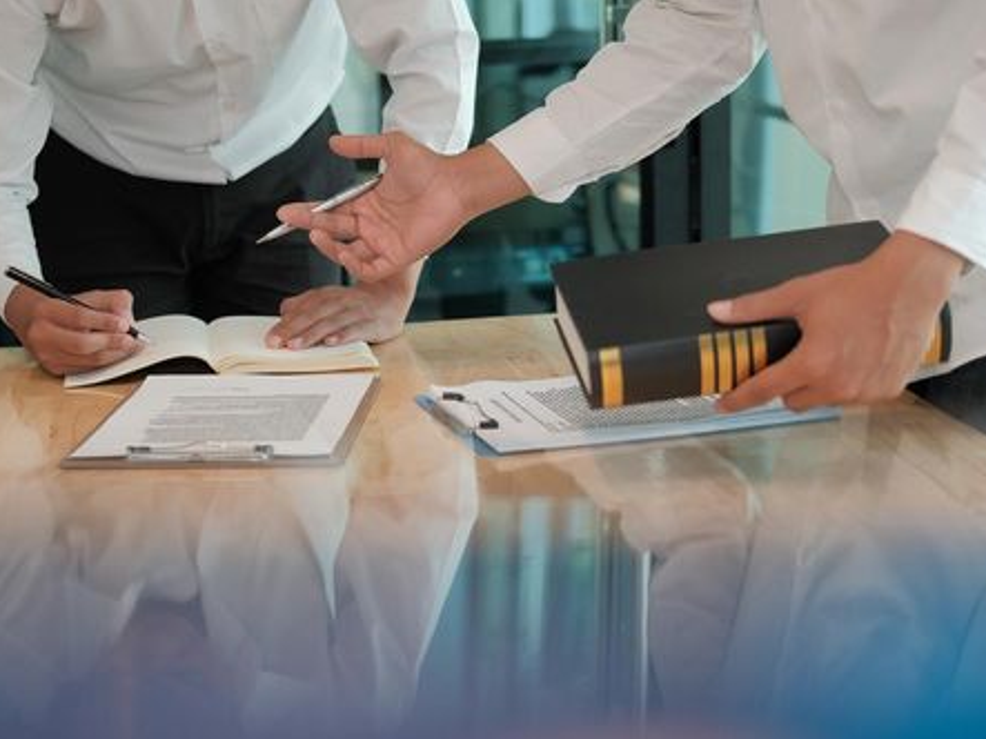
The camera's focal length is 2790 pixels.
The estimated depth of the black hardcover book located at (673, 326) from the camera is 2.0 metres.
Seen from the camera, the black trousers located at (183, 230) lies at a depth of 2.8 metres.
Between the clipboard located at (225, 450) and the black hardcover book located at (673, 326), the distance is 0.4 metres.
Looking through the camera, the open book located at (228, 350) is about 2.4 metres away.
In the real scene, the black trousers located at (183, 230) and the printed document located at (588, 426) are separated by 0.8 metres, point to point.
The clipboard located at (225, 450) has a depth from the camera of 2.1 metres.
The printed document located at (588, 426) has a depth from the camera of 2.2 metres.
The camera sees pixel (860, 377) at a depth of 1.9 metres.
